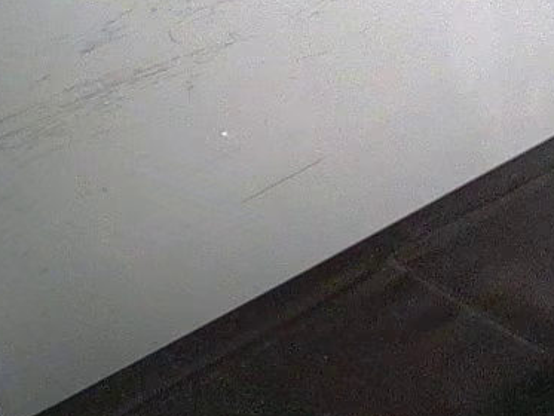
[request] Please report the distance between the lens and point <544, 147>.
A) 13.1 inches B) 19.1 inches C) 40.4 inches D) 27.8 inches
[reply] B)
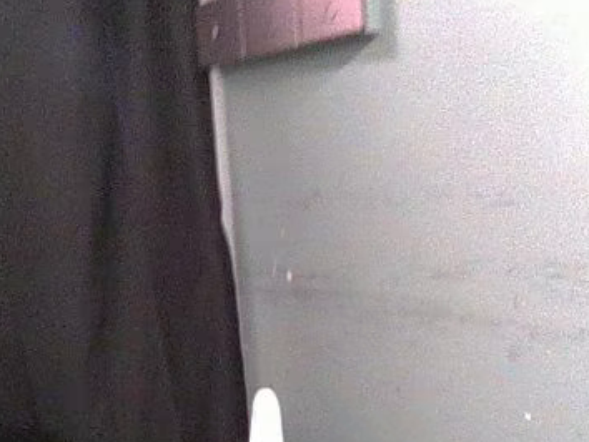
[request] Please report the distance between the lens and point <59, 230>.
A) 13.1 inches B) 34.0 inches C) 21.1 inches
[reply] B)
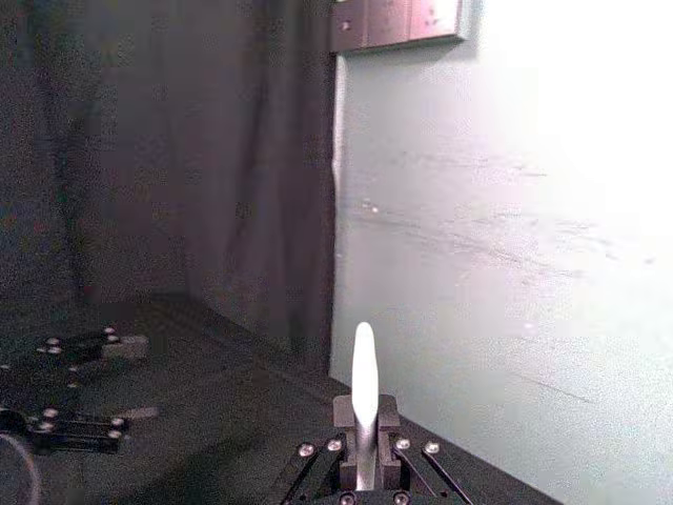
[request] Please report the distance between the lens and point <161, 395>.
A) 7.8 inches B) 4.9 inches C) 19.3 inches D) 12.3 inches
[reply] C)
